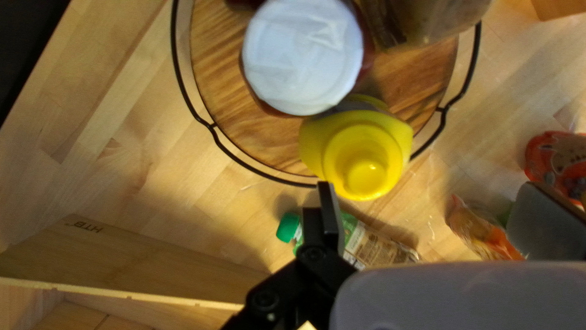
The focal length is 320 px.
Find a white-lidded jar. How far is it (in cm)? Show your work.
Location: (304, 56)
Opposite edges: (242, 58), (363, 58)
Span in the image = 363 - 242 = 121 px
Real span ≈ 5.4 cm
Distance = focal length * real span / span in the image = 320 * 5.4 / 121 = 14.3 cm
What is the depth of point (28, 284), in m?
0.28
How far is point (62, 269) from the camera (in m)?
0.30
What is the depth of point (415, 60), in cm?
27.3
